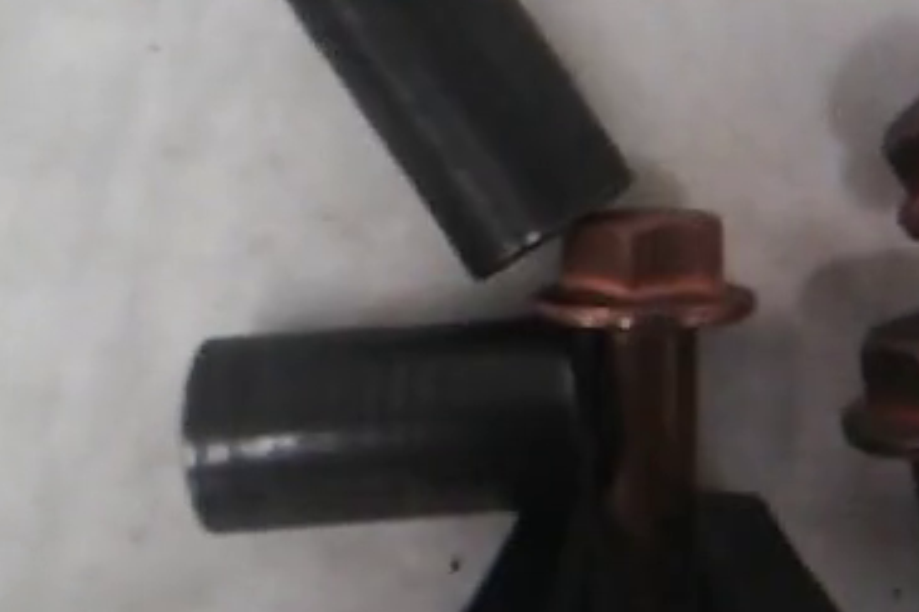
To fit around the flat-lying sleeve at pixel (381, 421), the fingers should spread 1.6 centimeters.
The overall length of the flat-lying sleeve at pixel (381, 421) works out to 3.2 centimeters.
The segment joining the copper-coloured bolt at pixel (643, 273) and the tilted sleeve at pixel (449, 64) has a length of 2.3 centimeters.
